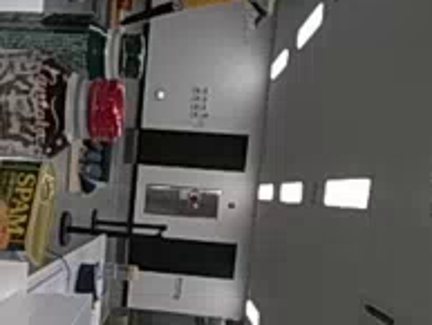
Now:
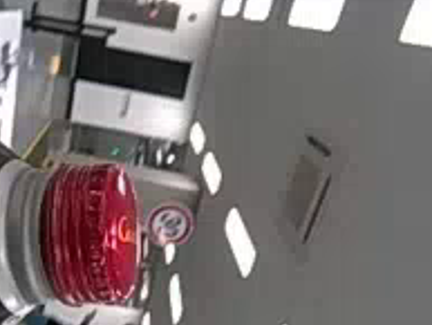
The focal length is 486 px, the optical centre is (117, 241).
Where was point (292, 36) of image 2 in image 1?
[328, 216]
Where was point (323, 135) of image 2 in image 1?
[382, 304]
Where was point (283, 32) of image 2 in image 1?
[319, 212]
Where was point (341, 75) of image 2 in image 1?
[384, 248]
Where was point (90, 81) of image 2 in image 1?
[143, 270]
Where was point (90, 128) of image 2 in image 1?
[145, 312]
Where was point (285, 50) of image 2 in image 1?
[323, 230]
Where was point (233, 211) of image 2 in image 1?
out of view
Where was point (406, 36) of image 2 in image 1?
out of view
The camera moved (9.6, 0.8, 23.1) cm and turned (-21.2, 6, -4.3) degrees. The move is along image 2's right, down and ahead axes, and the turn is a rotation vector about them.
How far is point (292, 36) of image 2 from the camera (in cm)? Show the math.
In image 1: (328, 216)
Lens distortion: small
Without the rotation = (328, 216) rotated by (21.2, -6, 4.3) degrees = (293, 44)
Parallax in y = 44 - 36 = 8 px, too small to triangulate
Depth ~ 451.6 cm
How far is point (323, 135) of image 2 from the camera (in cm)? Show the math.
In image 1: (382, 304)
Lens distortion: small
Without the rotation = (382, 304) rotated by (21.2, -6, 4.3) degrees = (324, 140)
Parallax in y = 140 - 135 = 5 px, too small to triangulate
Depth ~ 361.4 cm
